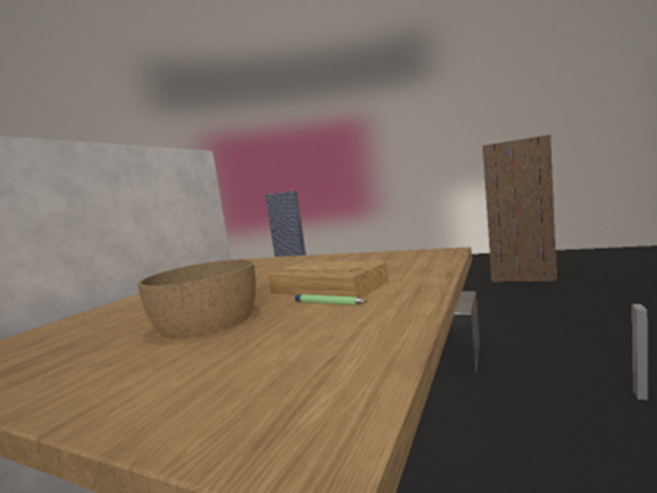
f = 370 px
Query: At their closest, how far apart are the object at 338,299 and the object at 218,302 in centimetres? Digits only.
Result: 6
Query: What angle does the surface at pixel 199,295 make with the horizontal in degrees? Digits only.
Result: 87
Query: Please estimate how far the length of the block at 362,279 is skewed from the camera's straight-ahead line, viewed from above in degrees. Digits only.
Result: 52
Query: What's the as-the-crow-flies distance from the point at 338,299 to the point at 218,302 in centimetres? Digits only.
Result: 16
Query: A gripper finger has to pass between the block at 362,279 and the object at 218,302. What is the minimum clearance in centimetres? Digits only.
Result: 6
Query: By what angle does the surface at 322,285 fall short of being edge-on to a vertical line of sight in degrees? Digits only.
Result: 0
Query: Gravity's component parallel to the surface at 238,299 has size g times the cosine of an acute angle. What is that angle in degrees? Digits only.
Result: 10
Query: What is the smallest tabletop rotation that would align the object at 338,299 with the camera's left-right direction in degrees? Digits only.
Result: 32
